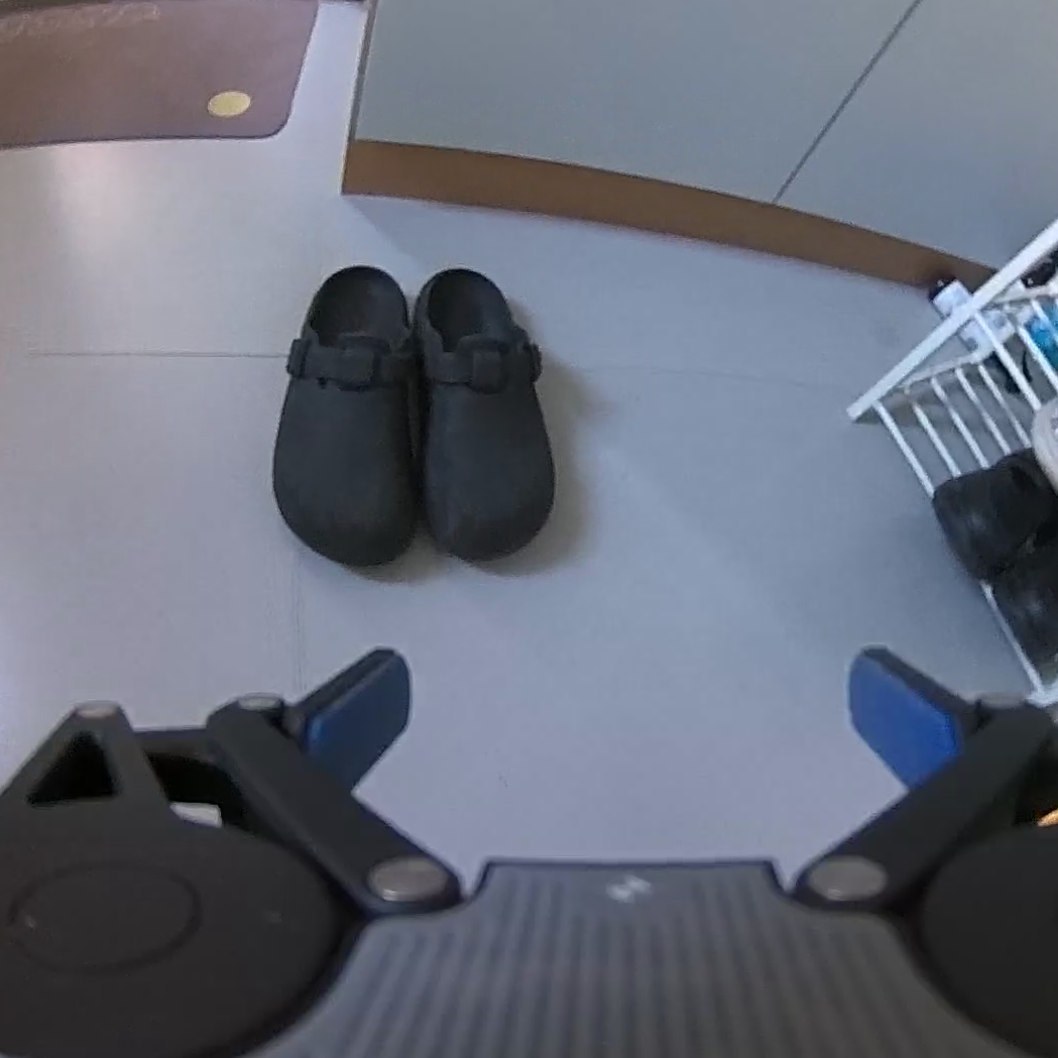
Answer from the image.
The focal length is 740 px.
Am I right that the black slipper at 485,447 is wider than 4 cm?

yes

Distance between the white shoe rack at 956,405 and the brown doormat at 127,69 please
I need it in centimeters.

I get 121.6 cm.

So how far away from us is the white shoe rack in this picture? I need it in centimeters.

I'd estimate 91.9 cm.

